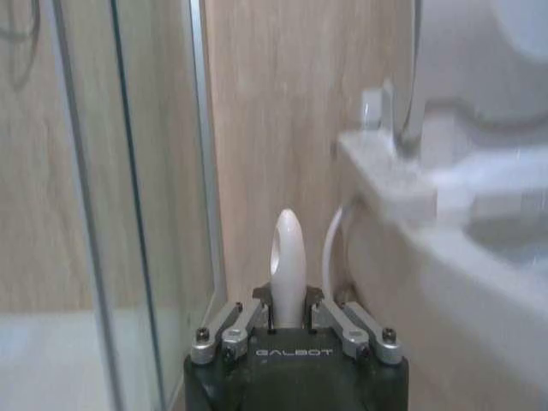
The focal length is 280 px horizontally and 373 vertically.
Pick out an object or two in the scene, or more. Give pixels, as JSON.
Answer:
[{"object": "toilet brush", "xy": [288, 268]}]

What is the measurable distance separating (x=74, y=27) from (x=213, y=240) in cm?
49.1

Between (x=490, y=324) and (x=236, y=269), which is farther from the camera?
(x=236, y=269)

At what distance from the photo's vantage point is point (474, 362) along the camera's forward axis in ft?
1.05

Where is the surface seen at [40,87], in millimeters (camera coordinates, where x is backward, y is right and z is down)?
(-707, -602, -240)

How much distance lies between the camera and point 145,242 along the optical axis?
41.9 centimetres

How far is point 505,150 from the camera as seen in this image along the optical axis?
0.43m

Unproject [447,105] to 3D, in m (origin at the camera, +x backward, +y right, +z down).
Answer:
(-0.412, 0.262, -0.121)

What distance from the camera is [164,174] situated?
0.50 meters

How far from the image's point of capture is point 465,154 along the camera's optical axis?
434 millimetres

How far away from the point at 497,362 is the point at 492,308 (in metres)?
0.04

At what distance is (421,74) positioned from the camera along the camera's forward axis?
15.86 inches

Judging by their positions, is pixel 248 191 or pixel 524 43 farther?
pixel 248 191

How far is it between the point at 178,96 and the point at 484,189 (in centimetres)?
55.0

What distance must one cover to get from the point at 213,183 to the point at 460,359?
57.2cm

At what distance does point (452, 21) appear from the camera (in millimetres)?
384

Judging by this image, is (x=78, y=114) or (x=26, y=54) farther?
(x=26, y=54)

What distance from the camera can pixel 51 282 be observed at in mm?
758
